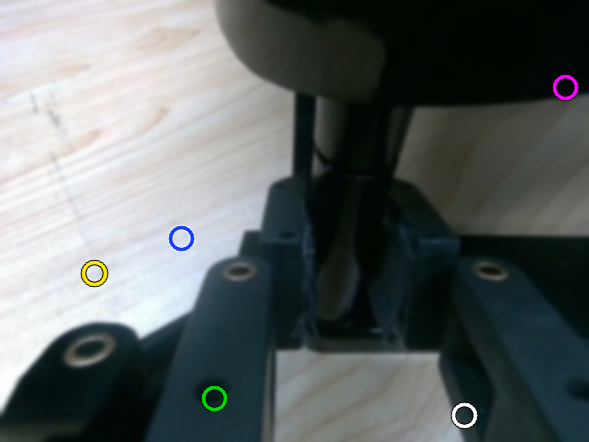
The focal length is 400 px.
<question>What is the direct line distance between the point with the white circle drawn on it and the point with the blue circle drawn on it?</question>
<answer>Roughly 117 mm</answer>
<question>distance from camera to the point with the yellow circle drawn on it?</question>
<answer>Roughly 146 mm</answer>
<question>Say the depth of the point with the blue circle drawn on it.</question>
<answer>Roughly 155 mm</answer>
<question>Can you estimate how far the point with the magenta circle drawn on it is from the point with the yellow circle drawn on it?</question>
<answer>Roughly 148 mm</answer>
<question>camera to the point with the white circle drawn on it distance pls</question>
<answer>Roughly 68 mm</answer>
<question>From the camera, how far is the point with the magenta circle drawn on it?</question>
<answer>Roughly 51 mm</answer>
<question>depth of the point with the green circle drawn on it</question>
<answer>Roughly 53 mm</answer>
